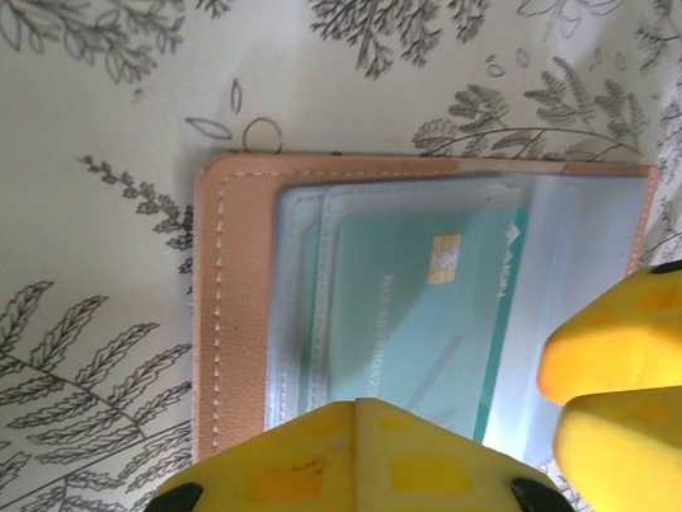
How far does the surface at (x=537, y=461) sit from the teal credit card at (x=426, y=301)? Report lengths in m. Roughly 0.108 meters.
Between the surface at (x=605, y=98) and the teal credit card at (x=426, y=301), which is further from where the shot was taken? That's the surface at (x=605, y=98).
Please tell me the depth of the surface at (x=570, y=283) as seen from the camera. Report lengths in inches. Around 6.4 inches.
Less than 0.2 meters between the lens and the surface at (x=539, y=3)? Yes.
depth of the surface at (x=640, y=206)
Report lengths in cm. Its depth is about 17.8 centimeters.
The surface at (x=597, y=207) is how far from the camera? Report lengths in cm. About 16.0 centimeters.
